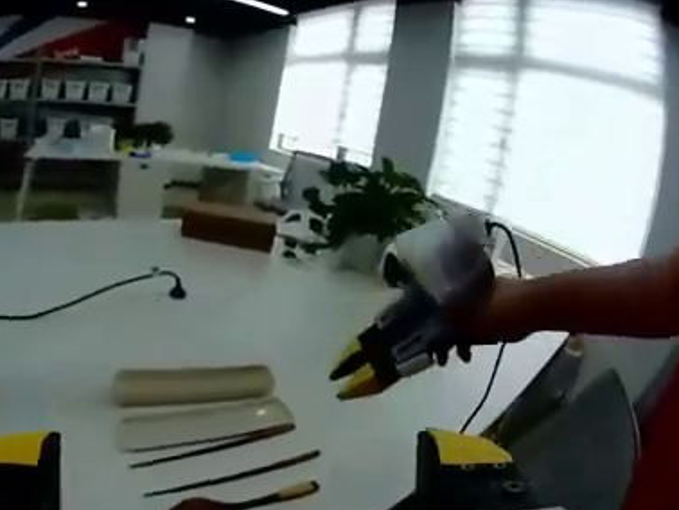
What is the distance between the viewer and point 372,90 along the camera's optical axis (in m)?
3.51

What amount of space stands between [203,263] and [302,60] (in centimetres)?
410.4

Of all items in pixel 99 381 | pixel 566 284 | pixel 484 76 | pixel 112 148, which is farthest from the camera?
pixel 112 148

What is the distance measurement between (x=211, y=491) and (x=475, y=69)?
3130 millimetres

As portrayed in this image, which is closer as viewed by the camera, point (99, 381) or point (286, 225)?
point (99, 381)

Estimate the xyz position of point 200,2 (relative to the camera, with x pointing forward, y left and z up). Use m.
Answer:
(4.566, 1.873, 3.867)

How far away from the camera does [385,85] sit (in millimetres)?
3276

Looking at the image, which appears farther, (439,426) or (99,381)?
(439,426)

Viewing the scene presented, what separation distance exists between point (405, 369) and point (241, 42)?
6229 millimetres

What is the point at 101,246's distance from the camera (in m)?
0.90

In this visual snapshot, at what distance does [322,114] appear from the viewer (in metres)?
4.05

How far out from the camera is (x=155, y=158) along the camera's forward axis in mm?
2825

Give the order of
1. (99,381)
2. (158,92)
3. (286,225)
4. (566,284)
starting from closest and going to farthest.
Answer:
(566,284)
(99,381)
(286,225)
(158,92)

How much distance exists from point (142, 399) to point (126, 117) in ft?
18.12

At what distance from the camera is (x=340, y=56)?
3796mm

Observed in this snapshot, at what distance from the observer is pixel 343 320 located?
868 millimetres

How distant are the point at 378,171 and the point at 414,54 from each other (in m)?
2.37

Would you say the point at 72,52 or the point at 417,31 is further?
the point at 72,52

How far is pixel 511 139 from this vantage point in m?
2.49

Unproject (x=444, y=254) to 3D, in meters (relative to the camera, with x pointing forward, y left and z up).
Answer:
(0.306, -0.087, 0.001)

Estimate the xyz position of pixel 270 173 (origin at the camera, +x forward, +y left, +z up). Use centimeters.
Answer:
(354.5, 64.6, 78.5)

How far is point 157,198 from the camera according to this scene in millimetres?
2904

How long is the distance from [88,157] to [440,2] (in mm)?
3283
